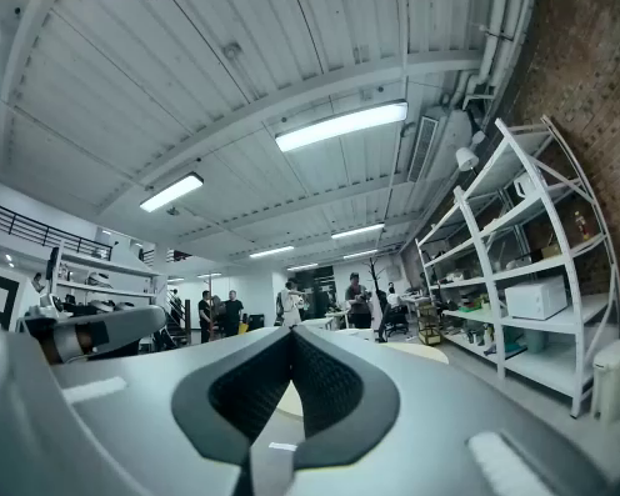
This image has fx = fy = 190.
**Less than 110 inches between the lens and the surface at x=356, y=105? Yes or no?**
yes

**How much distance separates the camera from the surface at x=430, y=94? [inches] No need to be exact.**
61 inches

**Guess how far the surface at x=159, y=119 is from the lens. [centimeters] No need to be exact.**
135 centimeters

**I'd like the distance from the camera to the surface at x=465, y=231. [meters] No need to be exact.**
2.77 meters

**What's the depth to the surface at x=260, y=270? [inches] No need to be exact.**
208 inches

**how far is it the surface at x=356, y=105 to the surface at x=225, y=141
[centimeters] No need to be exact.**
152 centimeters

